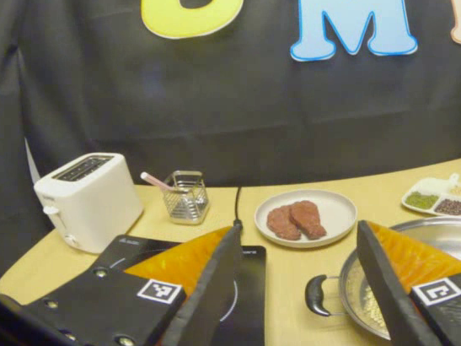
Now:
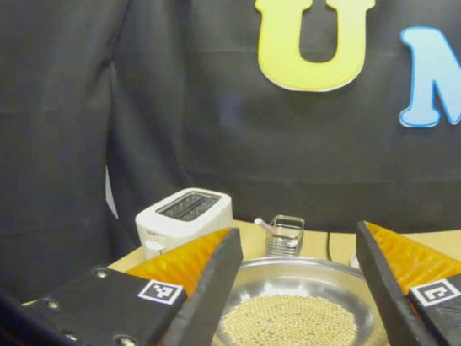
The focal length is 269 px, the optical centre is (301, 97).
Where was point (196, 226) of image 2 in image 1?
[82, 184]
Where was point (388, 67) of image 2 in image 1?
[275, 4]
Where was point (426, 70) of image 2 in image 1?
[314, 1]
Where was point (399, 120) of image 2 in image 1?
[291, 54]
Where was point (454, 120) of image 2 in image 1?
[353, 50]
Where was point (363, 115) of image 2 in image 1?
[253, 55]
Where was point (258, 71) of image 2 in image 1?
[142, 26]
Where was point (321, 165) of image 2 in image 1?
[216, 114]
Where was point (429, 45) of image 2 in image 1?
out of view
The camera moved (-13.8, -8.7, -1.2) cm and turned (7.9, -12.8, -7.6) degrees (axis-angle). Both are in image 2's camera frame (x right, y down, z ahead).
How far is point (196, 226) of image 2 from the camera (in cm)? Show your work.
Match in image 1: (82, 184)
Lens distortion: too large to triangulate
Estimated depth ≈ 40.2 cm
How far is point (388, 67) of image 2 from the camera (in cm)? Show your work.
Match in image 1: (275, 4)
Lens distortion: too large to triangulate
Estimated depth ≈ 71.9 cm
